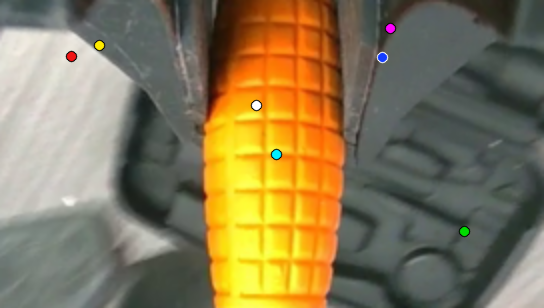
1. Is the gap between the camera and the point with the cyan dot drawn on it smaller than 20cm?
yes
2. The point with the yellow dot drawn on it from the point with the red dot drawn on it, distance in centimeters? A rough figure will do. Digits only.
37
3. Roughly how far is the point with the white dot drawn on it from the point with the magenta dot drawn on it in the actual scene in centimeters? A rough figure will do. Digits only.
4
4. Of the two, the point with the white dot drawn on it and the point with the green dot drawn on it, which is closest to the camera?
point with the white dot drawn on it
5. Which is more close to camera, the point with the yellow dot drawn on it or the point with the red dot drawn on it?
point with the yellow dot drawn on it
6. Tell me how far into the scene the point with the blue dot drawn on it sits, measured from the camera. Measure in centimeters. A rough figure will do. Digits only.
9
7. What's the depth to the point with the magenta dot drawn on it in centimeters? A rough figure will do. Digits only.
8
